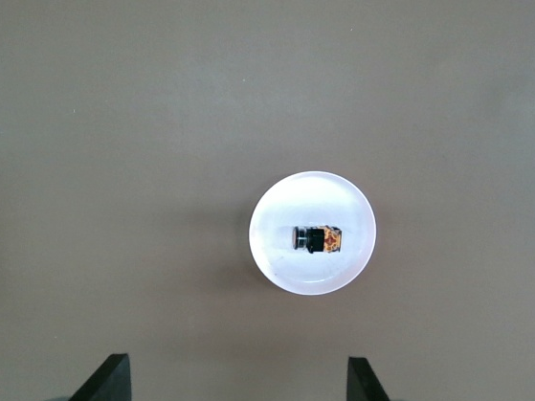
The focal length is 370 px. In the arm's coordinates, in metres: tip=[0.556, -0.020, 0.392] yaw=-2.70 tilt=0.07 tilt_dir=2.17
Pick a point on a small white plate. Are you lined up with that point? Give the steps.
Small white plate: pixel (314, 198)
Going straight down, the gripper lands at: (253, 224)
Error right in the image ≈ 0.090 m
Error up in the image ≈ 0.034 m
Image right, in the arm's axes = (cos(yaw), sin(yaw)) = (cos(-2.70), sin(-2.70)) = (-0.904, -0.427)
Image up, in the arm's axes = (-sin(yaw), cos(yaw)) = (0.427, -0.904)
Move = error right * image right + error up * image up = 0.090 * (-0.904, -0.427) + 0.034 * (0.427, -0.904) = (-0.067, -0.069) m
Target = tip + move = (0.556, -0.020) + (-0.067, -0.069) = (0.489, -0.089) m
Distance to move = sqrt((-0.067)^2 + (-0.069)^2) = 0.096 m
Lined up (within 0.02 m)? 0.096 >= 0.02, so no
